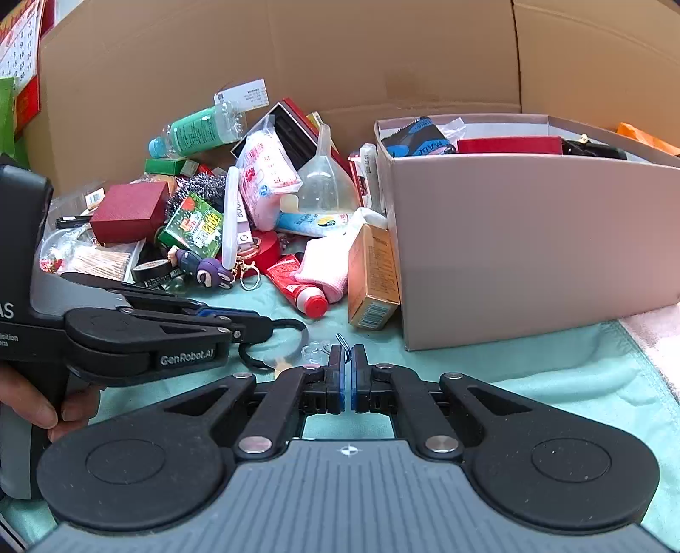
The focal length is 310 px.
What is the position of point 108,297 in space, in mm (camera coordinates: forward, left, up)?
(147, 141, -13)

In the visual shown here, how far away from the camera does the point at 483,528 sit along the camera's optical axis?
34mm

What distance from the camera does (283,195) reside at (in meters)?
0.300

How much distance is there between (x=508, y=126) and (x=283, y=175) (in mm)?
320

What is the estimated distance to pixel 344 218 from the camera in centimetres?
33.9

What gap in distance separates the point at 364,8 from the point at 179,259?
382 millimetres

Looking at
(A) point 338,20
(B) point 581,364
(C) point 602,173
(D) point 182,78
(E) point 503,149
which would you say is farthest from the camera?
(D) point 182,78

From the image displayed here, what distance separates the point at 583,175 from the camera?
127 mm

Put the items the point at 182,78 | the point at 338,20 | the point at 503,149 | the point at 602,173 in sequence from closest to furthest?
the point at 602,173 → the point at 503,149 → the point at 338,20 → the point at 182,78

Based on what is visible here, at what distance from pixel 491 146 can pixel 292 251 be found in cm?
22.6

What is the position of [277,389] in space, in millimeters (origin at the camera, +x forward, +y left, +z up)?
(82, 20, -31)

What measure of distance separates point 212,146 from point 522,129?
0.433 m

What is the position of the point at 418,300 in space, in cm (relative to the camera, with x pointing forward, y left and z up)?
(17.5, -3.9, -1.4)

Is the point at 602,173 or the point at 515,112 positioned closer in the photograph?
the point at 602,173

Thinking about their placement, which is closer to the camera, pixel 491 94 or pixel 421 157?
pixel 421 157

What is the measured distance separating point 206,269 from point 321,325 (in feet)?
0.418

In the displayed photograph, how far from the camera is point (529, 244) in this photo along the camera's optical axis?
0.495 feet

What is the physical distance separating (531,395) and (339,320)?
140 millimetres

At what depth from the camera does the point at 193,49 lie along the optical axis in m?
0.334

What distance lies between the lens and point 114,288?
0.169 meters

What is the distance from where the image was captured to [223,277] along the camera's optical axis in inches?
10.99

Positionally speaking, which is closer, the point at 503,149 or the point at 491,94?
the point at 503,149

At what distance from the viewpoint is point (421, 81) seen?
361mm
